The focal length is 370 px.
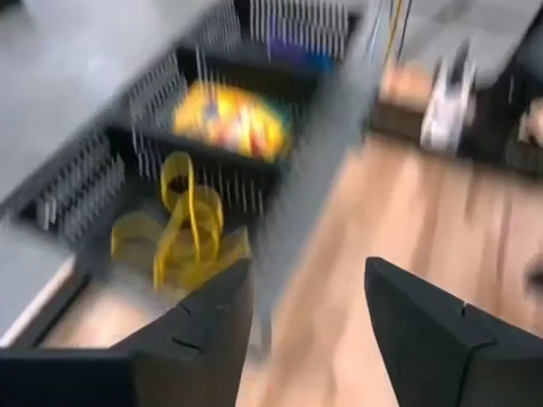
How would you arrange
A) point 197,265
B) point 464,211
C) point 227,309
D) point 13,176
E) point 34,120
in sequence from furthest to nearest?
point 34,120, point 13,176, point 464,211, point 197,265, point 227,309

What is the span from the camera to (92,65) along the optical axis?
218.4 centimetres

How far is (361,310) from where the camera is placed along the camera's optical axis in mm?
380

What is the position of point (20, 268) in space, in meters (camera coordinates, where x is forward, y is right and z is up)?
(1.428, -0.974, -0.254)

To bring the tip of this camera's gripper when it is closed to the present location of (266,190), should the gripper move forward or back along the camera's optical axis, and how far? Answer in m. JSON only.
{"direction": "forward", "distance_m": 0.161}

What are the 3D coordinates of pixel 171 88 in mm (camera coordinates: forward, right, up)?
(349, -94, 109)

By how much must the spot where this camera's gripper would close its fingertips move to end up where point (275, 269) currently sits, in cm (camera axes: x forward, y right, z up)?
(15.5, -0.9, -2.8)

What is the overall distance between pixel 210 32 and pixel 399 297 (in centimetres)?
36.6

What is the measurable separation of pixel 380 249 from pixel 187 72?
0.28m

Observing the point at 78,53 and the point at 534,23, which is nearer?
the point at 534,23

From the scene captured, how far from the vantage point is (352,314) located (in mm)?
378

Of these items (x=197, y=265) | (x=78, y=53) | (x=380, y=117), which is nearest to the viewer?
(x=197, y=265)

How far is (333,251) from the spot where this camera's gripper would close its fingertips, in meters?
0.32

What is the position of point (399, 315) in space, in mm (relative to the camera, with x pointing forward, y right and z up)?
(83, 29, -26)

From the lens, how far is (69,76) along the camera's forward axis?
212.3cm

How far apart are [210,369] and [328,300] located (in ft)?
1.12

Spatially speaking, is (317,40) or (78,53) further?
(78,53)

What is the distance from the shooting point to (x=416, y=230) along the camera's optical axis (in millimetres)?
435

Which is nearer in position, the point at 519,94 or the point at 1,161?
the point at 519,94

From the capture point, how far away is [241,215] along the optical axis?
0.937 ft

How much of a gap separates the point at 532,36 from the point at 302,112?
25.7cm

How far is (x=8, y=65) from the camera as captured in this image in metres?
2.21

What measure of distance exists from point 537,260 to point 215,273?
1.221 feet

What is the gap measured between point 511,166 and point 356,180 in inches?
7.91

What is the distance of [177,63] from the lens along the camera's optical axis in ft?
1.14

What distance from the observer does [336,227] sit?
44.1 centimetres

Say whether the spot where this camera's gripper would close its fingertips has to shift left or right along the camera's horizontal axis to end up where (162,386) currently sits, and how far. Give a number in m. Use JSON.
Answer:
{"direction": "left", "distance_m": 0.025}
